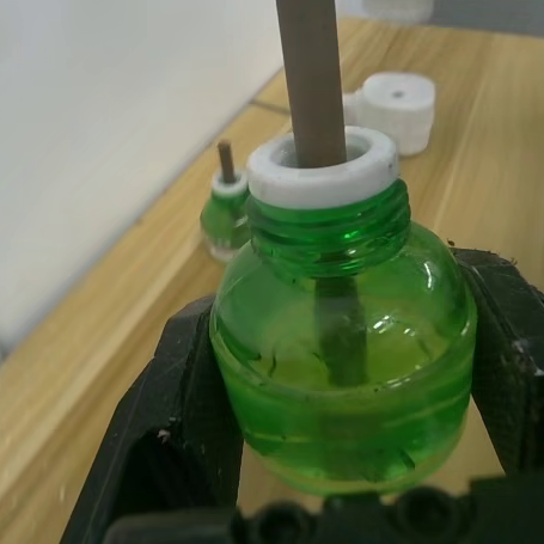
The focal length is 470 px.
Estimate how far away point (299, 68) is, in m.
0.07
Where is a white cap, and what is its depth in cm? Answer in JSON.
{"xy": [280, 184], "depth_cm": 6.6}
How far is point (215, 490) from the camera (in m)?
0.07
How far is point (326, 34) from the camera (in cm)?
6.5
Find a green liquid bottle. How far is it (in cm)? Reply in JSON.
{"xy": [343, 317], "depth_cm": 7.0}
